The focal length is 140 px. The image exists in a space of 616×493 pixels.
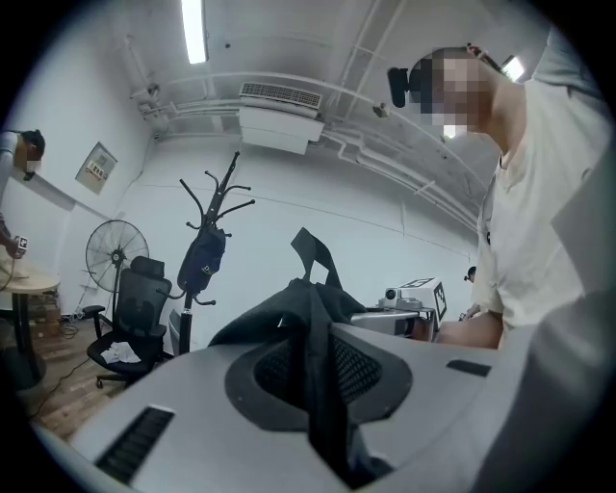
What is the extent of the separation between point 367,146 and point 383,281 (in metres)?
1.772

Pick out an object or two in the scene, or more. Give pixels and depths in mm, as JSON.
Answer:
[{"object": "dark blue bag", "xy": [202, 262], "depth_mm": 503}, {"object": "coat rack", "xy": [214, 208], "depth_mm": 580}]

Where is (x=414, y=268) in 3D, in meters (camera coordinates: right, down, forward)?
(1.573, 0.312, 1.905)

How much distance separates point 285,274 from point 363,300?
3.180ft

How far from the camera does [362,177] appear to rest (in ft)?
6.752

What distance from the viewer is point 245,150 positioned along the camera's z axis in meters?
1.756

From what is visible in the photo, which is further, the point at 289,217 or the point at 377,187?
the point at 377,187

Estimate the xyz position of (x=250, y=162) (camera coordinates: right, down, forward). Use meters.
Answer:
(-0.805, -1.164, 1.736)

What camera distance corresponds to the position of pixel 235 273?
141.8cm

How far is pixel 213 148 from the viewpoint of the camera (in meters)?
1.634

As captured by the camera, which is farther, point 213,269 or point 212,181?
point 212,181

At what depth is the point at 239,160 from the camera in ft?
5.606

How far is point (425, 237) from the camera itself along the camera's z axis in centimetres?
211.4

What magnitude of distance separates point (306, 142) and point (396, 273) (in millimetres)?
2087

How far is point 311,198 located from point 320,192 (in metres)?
0.177

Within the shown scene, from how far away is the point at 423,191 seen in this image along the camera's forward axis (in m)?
1.801

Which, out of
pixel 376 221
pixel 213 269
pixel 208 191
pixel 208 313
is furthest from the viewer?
pixel 376 221

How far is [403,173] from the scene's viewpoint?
1.742 metres
